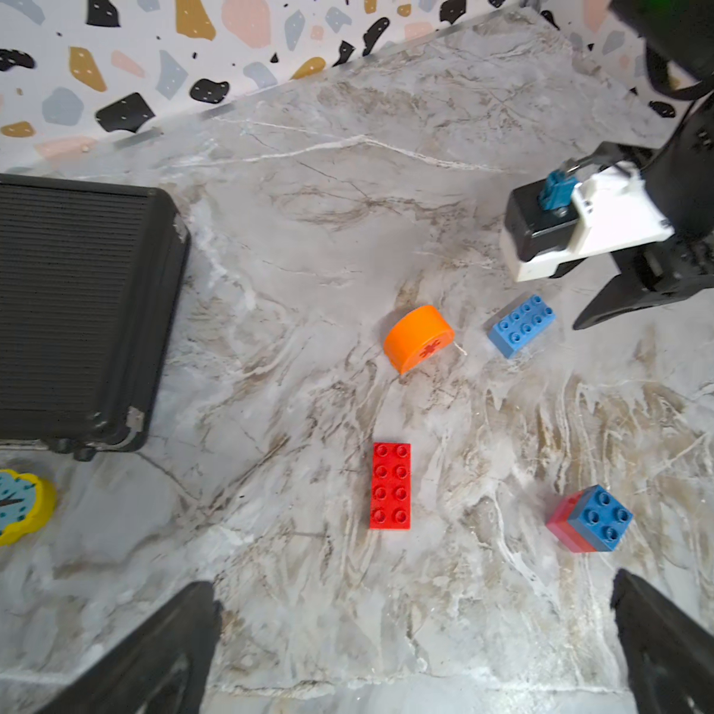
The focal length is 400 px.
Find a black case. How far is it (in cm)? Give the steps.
Location: (15, 278)
Endpoints: (4, 446), (22, 176)
Apparent size = √((22 - 4)² + (446 - 176)²) = 271 px
Actual size ≈ 20.9 cm
Depth = focal length × actual size / apparent size = 400 × 20.9 / 271 = 30.8 cm
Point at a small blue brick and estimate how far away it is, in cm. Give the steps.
Location: (519, 325)
Endpoints: (495, 346), (545, 304)
Apparent size = √((545 - 495)² + (346 - 304)²) = 65 px
Actual size ≈ 6.7 cm
Depth = focal length × actual size / apparent size = 400 × 6.7 / 65 = 41.2 cm
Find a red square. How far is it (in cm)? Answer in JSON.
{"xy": [392, 454], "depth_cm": 33.2}
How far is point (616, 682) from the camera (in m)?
0.305
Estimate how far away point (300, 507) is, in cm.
32.5
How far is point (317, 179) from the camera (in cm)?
46.4
